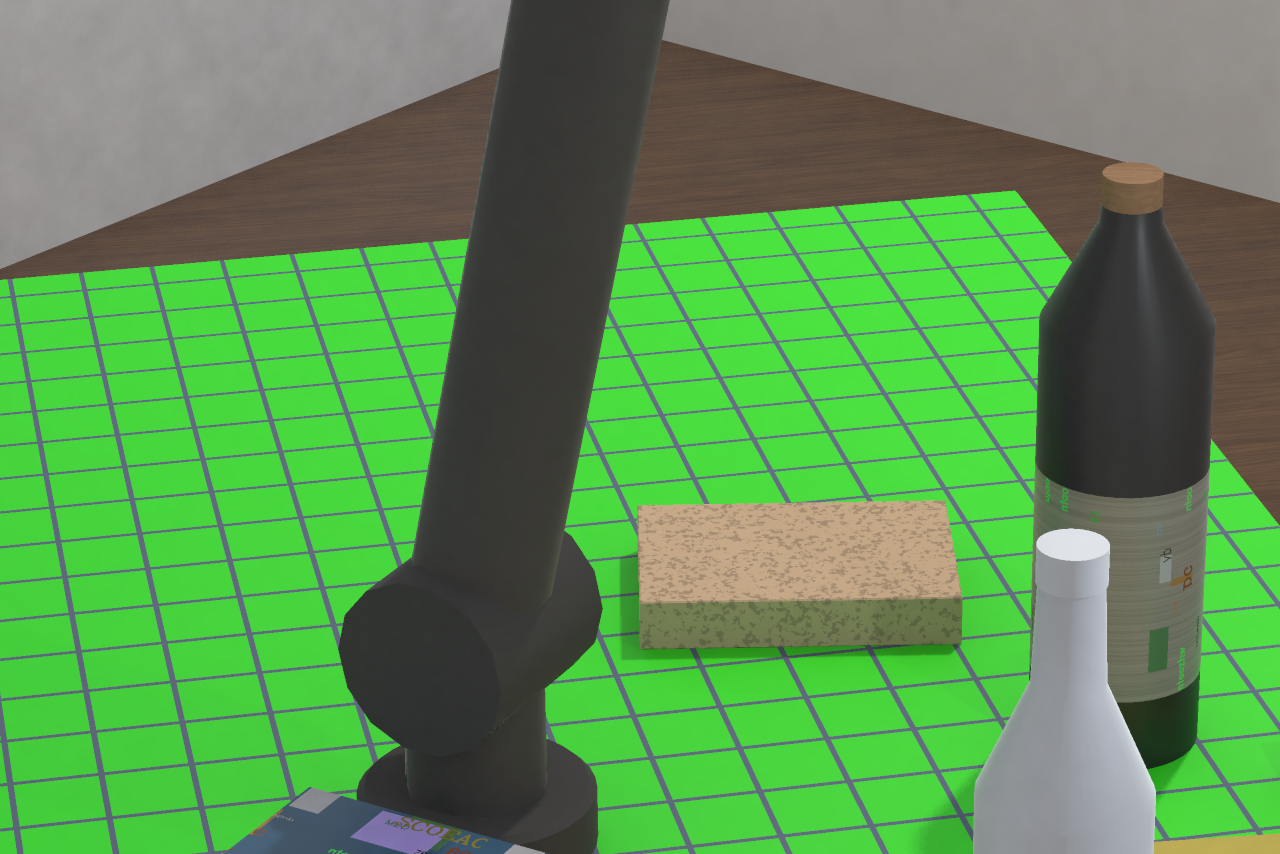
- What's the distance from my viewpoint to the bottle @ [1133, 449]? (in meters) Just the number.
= 2.11
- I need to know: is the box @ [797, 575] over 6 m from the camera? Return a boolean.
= false
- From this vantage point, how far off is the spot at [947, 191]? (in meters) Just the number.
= 5.14
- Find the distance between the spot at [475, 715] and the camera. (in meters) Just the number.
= 2.03
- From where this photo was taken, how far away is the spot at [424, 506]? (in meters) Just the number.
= 2.03
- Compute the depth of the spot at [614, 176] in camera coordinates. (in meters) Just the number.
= 1.92
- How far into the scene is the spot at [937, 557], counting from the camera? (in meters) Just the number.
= 2.35
